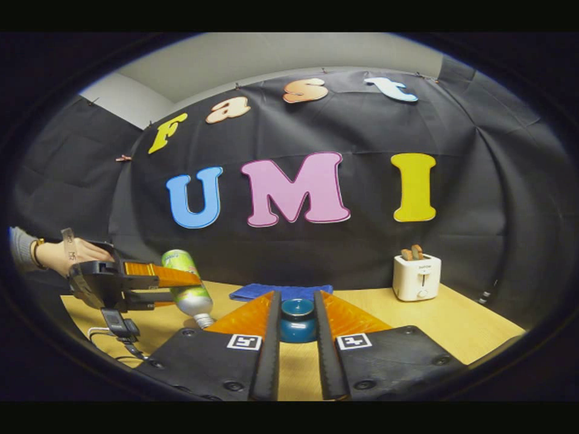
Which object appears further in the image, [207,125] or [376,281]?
[207,125]

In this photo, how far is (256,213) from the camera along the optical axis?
680mm

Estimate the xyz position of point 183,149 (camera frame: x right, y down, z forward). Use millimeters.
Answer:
(-549, -410, 755)

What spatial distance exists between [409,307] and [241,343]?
48.9 cm

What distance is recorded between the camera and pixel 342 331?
7.4 cm

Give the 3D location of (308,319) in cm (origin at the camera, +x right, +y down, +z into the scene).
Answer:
(1.3, 8.1, 10.8)

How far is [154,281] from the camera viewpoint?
174 mm

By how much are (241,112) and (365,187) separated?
2.103ft

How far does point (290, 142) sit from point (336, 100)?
0.282 meters

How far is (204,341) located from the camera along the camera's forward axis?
5.5 cm

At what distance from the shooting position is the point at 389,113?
476mm

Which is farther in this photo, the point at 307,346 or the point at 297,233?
the point at 297,233

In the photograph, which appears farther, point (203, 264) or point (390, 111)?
point (203, 264)

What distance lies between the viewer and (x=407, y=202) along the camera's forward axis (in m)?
0.503

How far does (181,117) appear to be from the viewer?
0.709 meters

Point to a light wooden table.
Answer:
[452, 320]

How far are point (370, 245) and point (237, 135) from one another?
705 mm

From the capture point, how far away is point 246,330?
3.07 inches
